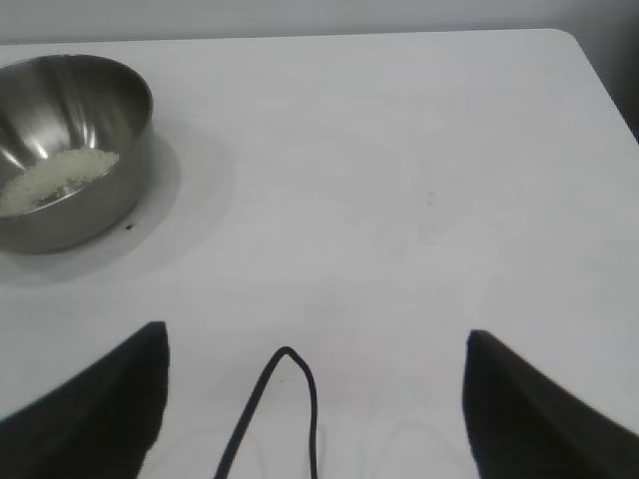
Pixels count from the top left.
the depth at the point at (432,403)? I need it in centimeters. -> About 31.5 centimeters from the camera.
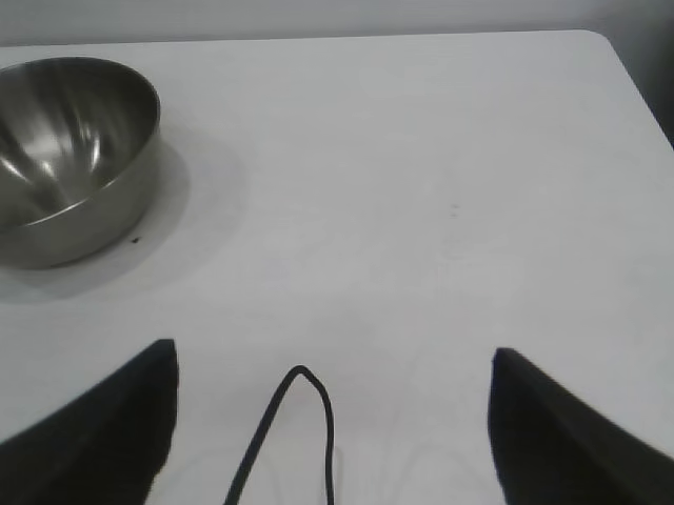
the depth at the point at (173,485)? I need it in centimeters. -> About 30.4 centimeters from the camera.
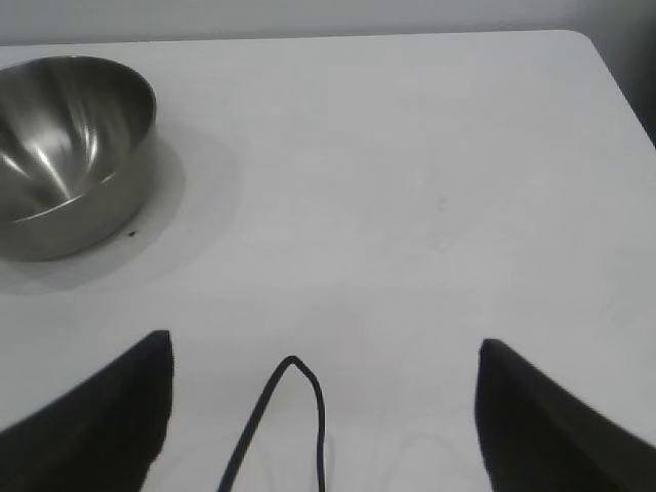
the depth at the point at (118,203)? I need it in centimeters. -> About 39.8 centimeters from the camera.
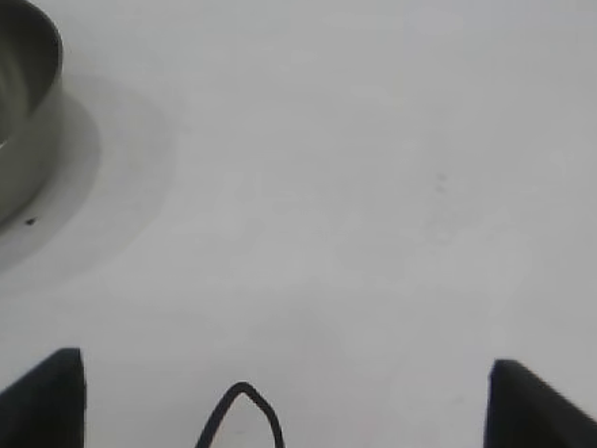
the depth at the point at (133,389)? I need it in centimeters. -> About 35.1 centimeters from the camera.
